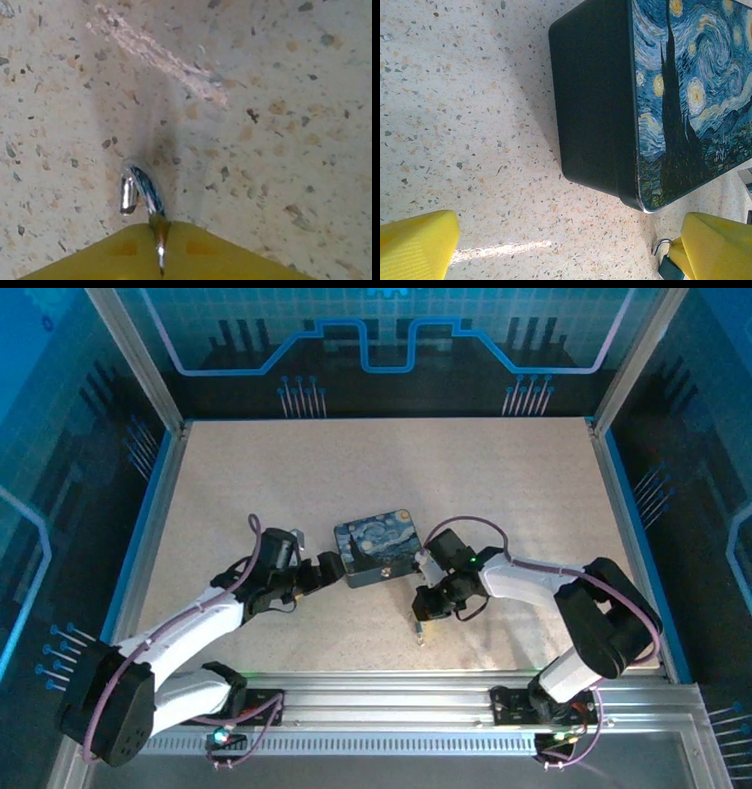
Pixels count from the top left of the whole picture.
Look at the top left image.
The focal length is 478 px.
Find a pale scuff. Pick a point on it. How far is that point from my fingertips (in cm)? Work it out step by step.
Where the fingertips would meet: at (163, 248), depth ≈ 9.3 cm
Pale scuff: at (157, 56), depth ≈ 9.7 cm
Ahead = object depth − fingertip depth = 9.7 − 9.3 = 0.4 cm
Right of the fingertips ≈ -0.1 cm
Down from the fingertips ≈ -3.8 cm
Distance = √(ahead² + right² + down²) = √(0.4² + (-0.1)² + (-3.8)²) = 3.8 cm
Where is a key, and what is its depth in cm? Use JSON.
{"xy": [145, 196], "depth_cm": 10.6}
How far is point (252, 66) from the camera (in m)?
0.087
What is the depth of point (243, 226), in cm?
9.8
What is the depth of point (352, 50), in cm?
7.8
